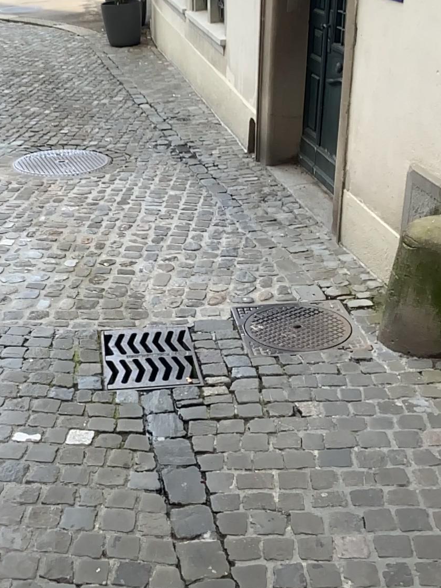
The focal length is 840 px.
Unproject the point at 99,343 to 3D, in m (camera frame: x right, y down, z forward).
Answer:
(-0.50, 0.21, 3.47)

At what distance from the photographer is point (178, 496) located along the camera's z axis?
252cm

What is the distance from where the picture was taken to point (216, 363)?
3.34 m

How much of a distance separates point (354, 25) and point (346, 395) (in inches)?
73.9

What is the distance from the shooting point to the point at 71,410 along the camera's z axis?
2.97m

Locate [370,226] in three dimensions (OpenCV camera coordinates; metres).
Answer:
(0.74, -0.34, 4.17)

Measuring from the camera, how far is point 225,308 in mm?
3825

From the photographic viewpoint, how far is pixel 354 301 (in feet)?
12.7

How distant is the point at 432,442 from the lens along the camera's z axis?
2.73 meters

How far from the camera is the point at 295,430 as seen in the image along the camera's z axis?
112 inches

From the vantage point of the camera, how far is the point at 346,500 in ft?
8.12

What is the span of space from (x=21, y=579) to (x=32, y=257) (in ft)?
7.79

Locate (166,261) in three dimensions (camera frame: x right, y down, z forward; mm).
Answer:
(-282, -168, 4309)

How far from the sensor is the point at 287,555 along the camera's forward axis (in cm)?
227
